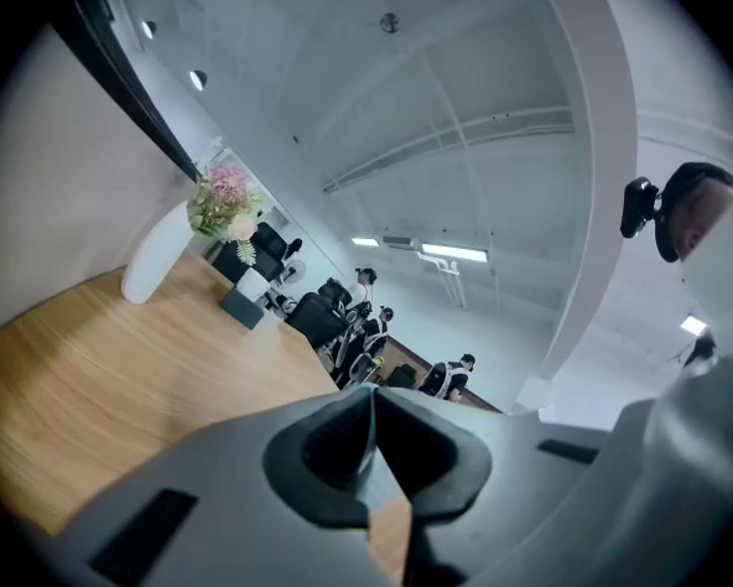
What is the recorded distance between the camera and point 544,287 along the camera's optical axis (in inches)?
90.19

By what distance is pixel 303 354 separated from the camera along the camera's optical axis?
0.803 meters

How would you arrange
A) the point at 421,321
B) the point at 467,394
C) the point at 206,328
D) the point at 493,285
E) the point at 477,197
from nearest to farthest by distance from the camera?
the point at 206,328
the point at 477,197
the point at 467,394
the point at 493,285
the point at 421,321

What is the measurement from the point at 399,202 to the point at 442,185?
1.135m

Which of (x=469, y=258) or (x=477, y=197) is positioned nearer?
(x=477, y=197)

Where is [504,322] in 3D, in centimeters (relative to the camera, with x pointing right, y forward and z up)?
(255.8, 296.0, -53.6)

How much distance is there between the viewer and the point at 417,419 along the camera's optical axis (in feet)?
0.236

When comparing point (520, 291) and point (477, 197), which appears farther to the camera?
point (520, 291)

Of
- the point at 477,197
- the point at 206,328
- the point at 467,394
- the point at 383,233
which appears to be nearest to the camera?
the point at 206,328

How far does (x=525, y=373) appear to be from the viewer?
225.4 cm

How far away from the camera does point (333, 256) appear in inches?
230.91

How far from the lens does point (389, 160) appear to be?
9.411 ft

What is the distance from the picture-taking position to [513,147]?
1389mm

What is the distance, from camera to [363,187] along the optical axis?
12.907 ft

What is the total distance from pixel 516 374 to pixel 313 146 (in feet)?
20.659

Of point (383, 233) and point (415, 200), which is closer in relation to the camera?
point (415, 200)

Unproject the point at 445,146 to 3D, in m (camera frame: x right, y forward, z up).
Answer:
(1.010, 1.951, 1.918)

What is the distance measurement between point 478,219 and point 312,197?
4.338 m

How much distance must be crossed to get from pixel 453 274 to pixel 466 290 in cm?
92.6

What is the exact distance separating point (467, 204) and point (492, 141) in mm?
1061

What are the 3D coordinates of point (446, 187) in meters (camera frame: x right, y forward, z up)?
(1.233, 2.543, 1.655)

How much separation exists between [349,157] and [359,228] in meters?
2.234

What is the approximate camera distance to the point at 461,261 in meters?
3.216
